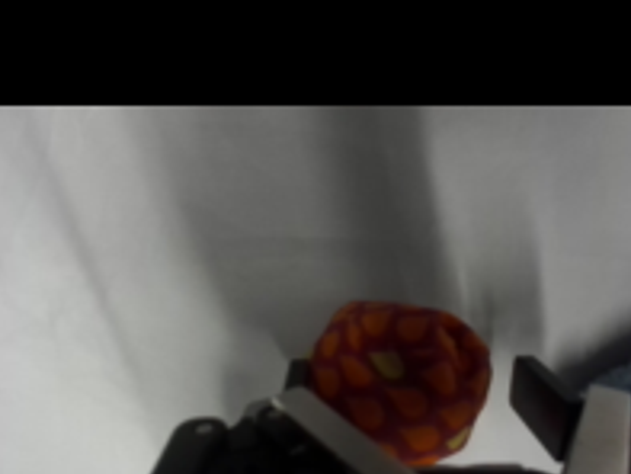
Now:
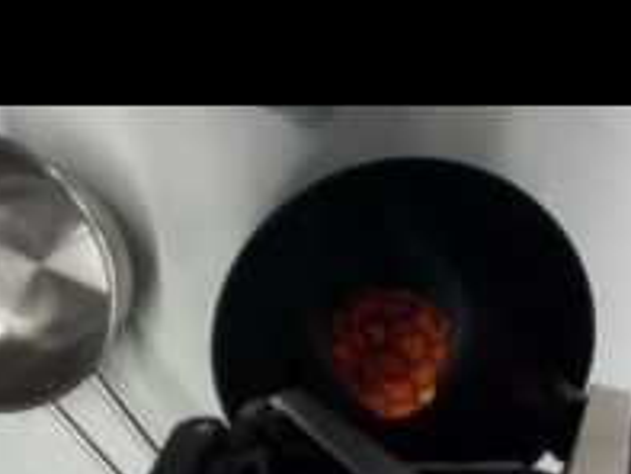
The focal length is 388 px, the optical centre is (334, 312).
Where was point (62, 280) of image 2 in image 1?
out of view
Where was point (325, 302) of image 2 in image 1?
out of view
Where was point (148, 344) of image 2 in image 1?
out of view
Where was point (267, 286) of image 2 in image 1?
out of view
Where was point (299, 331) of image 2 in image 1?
out of view
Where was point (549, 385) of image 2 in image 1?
on the gripper
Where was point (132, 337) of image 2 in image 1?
out of view
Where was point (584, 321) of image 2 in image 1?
out of view
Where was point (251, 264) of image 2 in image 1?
out of view
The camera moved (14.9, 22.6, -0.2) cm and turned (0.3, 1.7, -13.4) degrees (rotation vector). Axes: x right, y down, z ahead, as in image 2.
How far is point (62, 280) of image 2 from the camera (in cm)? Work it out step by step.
In image 1: out of view, so can't triangulate
Depth ~ 22.0 cm
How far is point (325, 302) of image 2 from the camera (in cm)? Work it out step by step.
In image 1: out of view, so can't triangulate
Depth ~ 22.3 cm
